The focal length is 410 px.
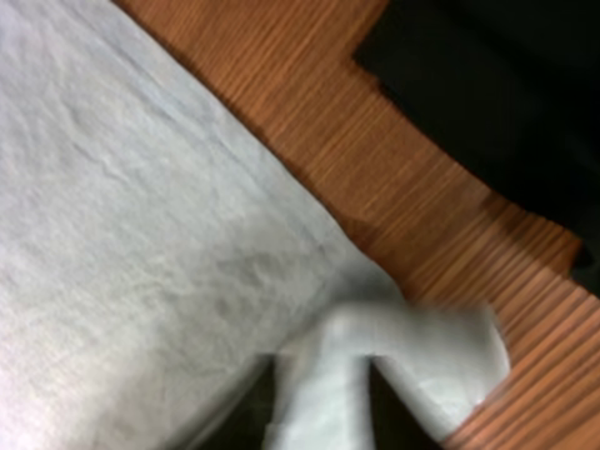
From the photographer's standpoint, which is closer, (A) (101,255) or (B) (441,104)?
(B) (441,104)

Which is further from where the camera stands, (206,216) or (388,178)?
(206,216)

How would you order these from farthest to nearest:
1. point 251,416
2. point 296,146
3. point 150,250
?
point 150,250
point 296,146
point 251,416

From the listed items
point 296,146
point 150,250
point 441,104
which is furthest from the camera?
point 150,250

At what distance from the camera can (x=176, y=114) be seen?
20.9 centimetres

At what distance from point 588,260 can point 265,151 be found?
160 mm

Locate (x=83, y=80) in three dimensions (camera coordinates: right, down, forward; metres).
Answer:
(-0.113, -0.075, 0.216)

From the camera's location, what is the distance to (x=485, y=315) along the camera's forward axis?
19.8cm

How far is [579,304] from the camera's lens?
0.618 feet

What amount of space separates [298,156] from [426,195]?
2.58 inches

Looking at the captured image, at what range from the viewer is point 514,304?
19.4cm

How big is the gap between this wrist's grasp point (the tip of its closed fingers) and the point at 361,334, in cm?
11.6

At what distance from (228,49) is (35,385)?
0.23m

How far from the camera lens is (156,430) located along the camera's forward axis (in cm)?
24.9

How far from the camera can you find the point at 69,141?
224 mm

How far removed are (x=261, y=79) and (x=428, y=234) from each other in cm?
11.1

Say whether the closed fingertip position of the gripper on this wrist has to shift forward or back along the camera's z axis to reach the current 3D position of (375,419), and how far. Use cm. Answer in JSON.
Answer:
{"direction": "back", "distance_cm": 1.8}

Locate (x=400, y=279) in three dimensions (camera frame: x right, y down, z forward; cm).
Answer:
(5.1, 2.7, 20.3)

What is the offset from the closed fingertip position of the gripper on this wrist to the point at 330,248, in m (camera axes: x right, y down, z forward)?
(0.011, -0.023, 0.112)

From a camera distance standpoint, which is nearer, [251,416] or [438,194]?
[251,416]

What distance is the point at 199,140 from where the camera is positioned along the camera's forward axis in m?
0.21

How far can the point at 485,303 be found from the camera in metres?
0.20

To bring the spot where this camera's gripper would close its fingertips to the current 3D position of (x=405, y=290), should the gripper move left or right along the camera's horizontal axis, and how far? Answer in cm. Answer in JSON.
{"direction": "right", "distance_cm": 4.9}

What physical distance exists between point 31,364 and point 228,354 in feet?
0.42

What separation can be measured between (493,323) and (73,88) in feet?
0.81

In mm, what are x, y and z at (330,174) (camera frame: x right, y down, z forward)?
(15, -25, 200)

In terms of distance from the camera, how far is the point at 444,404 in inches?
8.00
